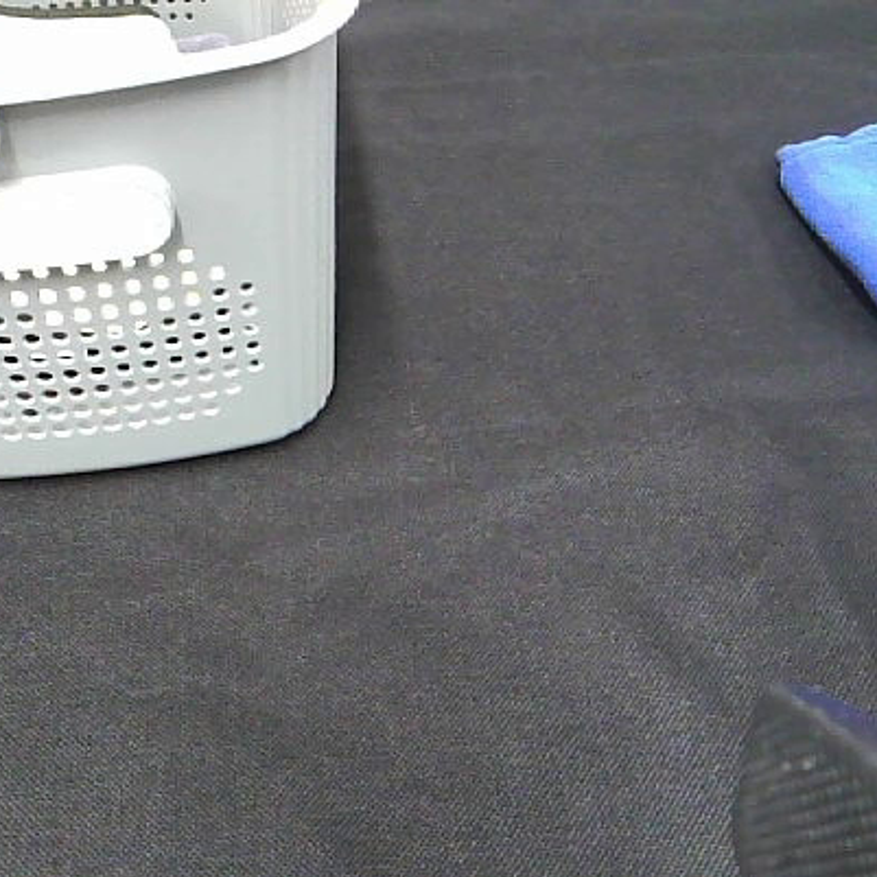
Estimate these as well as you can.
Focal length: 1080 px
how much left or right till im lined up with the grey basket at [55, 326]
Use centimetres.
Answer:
8.4 centimetres left, more or less.
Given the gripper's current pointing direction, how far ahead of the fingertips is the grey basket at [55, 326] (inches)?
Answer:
10.2 inches forward.
